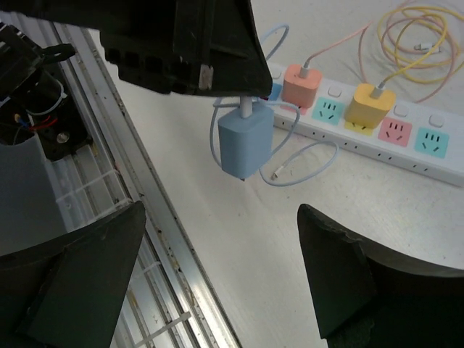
Q1. Is the light blue plug on the gripper's line, within 2.9 cm?
[A] No
[B] Yes
A1. [B] Yes

Q2. Could you tell me how far to the left or right the white power strip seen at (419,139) is from the fingers?
[A] 22.9 cm right
[B] 22.9 cm left
A2. [A] 22.9 cm right

Q3. would 32 cm of forward travel leave the gripper short of the white power strip
[A] No
[B] Yes
A3. [A] No

Q4. Is the gripper going to be short of the light blue plug even after moving 10 cm in the direction it points?
[A] No
[B] Yes
A4. [A] No

